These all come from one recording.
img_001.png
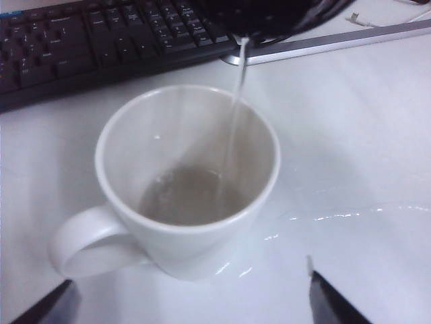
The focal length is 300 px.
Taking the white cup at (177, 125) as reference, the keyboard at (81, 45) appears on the left side in the photo.
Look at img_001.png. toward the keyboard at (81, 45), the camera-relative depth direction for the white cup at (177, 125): farther
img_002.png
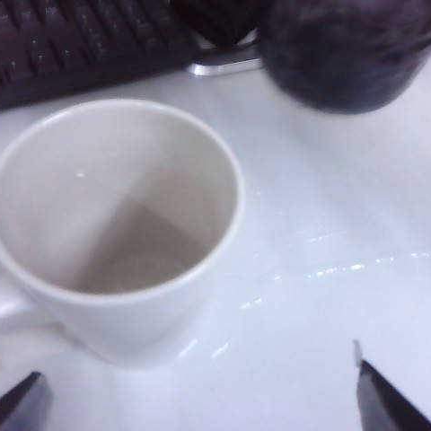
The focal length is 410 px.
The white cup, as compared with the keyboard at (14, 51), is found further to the right in the image.
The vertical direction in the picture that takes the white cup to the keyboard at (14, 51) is up.
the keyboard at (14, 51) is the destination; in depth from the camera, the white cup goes farther
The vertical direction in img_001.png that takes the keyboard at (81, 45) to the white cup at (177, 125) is down.
